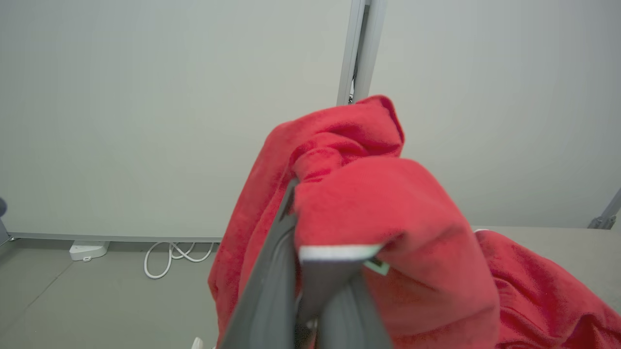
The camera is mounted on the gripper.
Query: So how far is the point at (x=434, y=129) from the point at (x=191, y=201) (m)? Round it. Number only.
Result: 0.72
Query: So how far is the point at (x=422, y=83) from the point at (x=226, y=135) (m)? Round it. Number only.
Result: 0.52
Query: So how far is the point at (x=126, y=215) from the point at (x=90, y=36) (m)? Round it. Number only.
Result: 0.46
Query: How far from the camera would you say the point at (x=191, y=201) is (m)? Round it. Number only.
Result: 0.68
